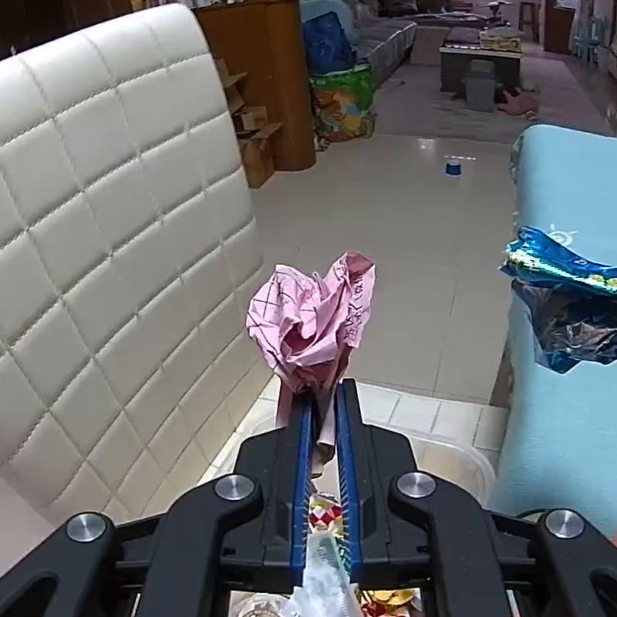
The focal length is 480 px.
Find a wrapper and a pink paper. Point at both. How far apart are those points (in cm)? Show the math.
Wrapper: pixel (583, 304), depth ≈ 13.3 cm
Pink paper: pixel (306, 326), depth ≈ 13.6 cm
Gap in the image plane ≈ 8.6 cm
Depth gap = 13.6 - 13.3 = 0.3 cm
Straight-line distance = sqrt(gap in the image plane^2 + depth gap^2) = sqrt(8.6^2 + 0.3^2) = 8.6 cm
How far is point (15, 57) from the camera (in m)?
0.289
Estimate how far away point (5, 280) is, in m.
0.280
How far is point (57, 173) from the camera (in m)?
0.317
